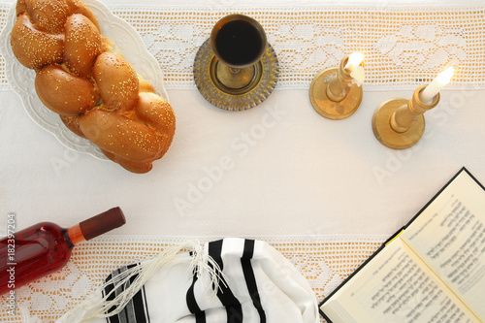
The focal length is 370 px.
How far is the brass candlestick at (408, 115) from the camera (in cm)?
79.4
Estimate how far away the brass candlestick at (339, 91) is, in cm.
79.9
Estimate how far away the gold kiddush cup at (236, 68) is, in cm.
79.1
